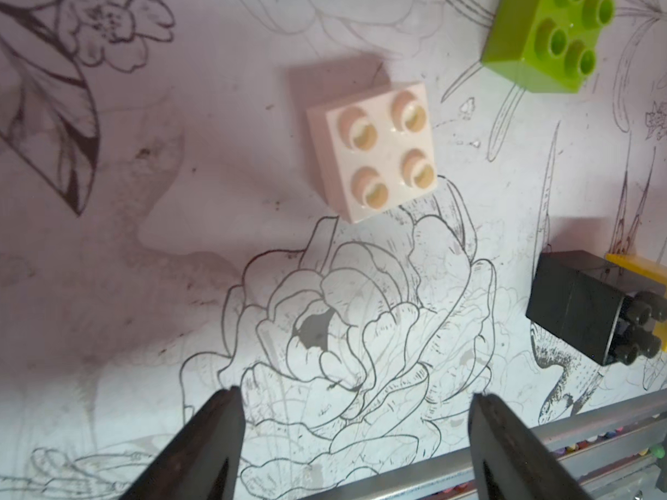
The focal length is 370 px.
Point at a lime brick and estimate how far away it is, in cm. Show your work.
Pixel: (556, 12)
Opposite edges: (498, 6), (596, 42)
Size in pixels = √((596 - 498)² + (42 - 6)²) = 104 px
Real size ≈ 3.6 cm
Depth = focal length · real size / size in pixels = 370 · 3.6 / 104 = 12.8 cm
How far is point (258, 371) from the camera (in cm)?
12.8
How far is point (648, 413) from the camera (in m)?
0.270
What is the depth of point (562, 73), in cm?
12.7
